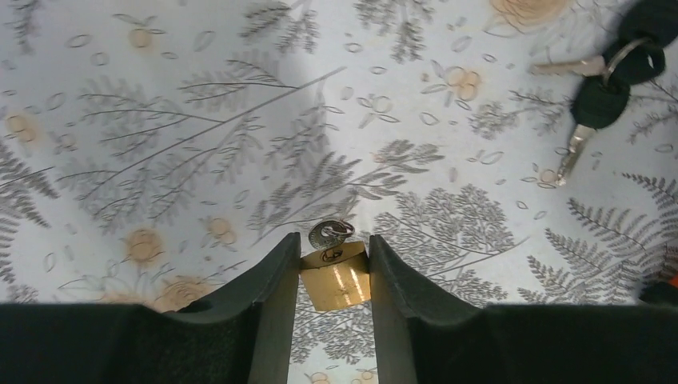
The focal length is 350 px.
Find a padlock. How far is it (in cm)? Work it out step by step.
Location: (335, 274)
Edges: (329, 248), (344, 307)
Size in the image = √((344 - 329)² + (307 - 248)²) = 61 px
Actual size ≈ 2.6 cm
Distance from the camera = focal length · actual size / size in the image = 350 · 2.6 / 61 = 14.9 cm
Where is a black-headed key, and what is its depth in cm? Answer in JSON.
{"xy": [651, 18], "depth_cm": 14.7}
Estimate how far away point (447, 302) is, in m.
0.08
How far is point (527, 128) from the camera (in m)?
0.17
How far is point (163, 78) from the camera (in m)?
0.16
